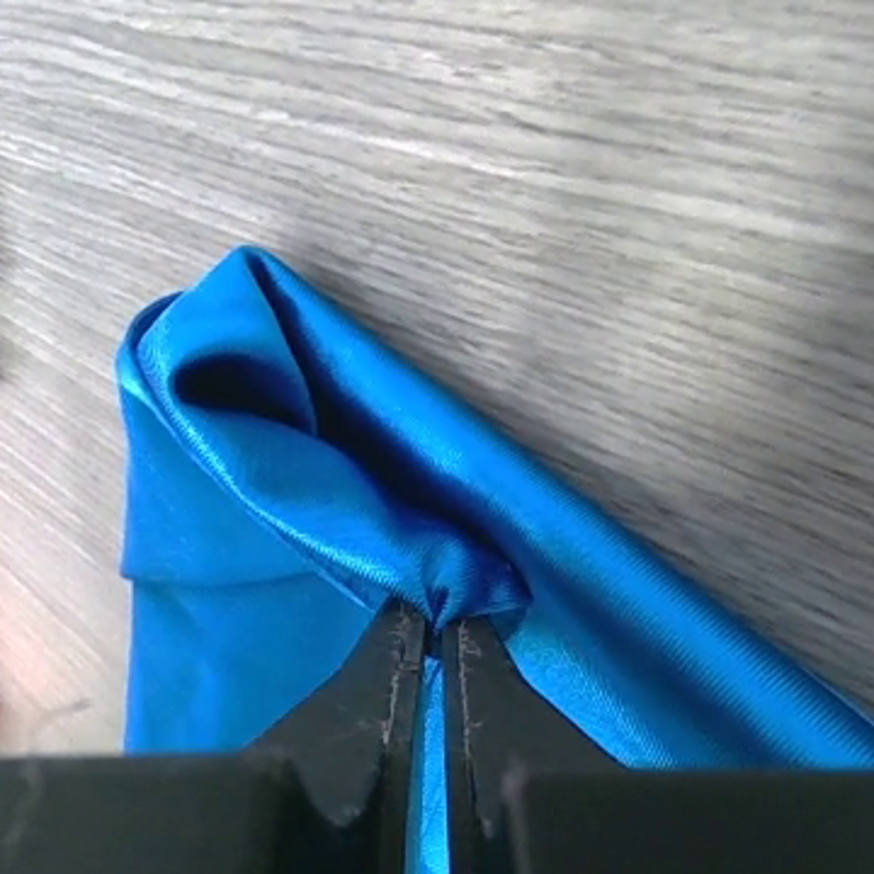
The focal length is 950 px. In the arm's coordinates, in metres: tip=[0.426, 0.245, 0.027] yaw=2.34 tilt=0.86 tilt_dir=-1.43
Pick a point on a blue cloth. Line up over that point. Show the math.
Blue cloth: pixel (309, 481)
Going straight down, the gripper lands at: (482, 594)
Offset right in the image ≈ -0.019 m
Offset up in the image ≈ 0.020 m
Image right, in the arm's axes = (cos(yaw), sin(yaw)) = (cos(2.34), sin(2.34)) = (-0.696, 0.718)
Image up, in the arm's axes = (-sin(yaw), cos(yaw)) = (-0.718, -0.696)
Move = offset right × image right + offset up × image up = -0.019 × (-0.696, 0.718) + 0.020 × (-0.718, -0.696) = (-0.001, -0.028) m
Target = tip + move = (0.426, 0.245) + (-0.001, -0.028) = (0.425, 0.217) m
Length of the move = √((-0.001)² + (-0.028)²) = 0.028 m
Lined up to begin with (within 0.02 m)? 0.028 ≥ 0.02, so no
